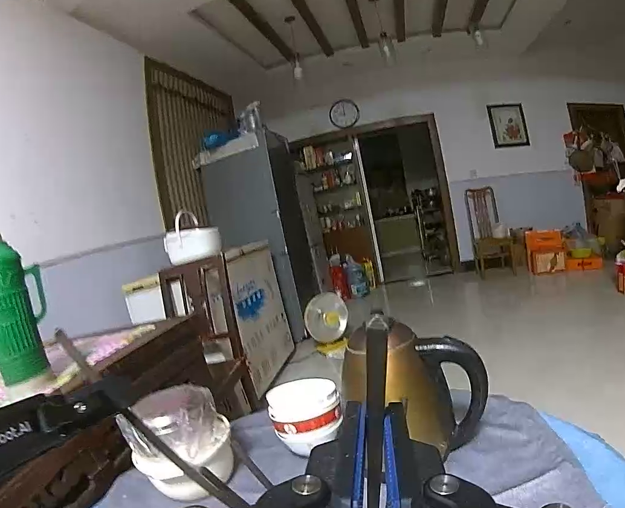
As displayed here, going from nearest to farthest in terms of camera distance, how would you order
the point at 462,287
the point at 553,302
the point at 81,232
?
the point at 81,232 → the point at 553,302 → the point at 462,287

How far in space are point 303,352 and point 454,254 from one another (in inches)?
101.07

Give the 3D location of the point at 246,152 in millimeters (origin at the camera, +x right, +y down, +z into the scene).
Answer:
(-557, -844, 2965)

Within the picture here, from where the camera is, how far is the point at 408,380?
0.437 m

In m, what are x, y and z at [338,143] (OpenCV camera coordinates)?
(0.301, -1.465, 4.747)

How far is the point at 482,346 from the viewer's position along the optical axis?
2160 mm

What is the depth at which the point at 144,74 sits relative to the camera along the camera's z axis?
97.63 inches

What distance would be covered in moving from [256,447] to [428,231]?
15.192 ft

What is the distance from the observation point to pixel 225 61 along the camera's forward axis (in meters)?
3.283

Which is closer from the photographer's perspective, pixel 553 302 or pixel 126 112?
pixel 126 112

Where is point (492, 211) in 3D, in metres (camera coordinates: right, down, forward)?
(2.174, -0.582, 4.166)

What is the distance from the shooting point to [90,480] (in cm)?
52.5

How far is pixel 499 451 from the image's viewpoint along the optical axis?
433 mm

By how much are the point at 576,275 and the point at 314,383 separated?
3.725 meters

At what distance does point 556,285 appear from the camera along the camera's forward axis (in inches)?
118.35

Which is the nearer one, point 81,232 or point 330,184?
point 81,232

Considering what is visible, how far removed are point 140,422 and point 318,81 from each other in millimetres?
4862

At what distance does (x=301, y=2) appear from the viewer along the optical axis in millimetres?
2531

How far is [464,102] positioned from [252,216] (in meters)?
3.071

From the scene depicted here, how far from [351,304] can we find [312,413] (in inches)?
138.18

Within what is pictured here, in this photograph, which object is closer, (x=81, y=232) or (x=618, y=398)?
(x=618, y=398)

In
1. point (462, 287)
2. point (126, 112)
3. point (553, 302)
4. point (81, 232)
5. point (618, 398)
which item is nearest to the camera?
point (618, 398)

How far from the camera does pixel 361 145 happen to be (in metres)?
4.860
